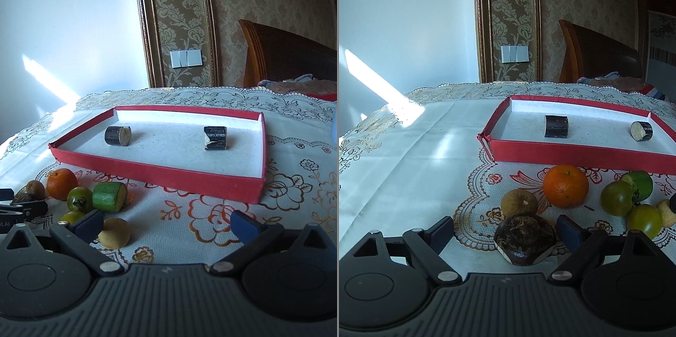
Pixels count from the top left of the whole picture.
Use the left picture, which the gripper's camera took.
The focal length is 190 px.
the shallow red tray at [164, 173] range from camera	20.1 centimetres
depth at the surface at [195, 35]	82.2 centimetres
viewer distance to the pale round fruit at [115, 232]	15.2 centimetres
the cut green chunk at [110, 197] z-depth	18.1 centimetres
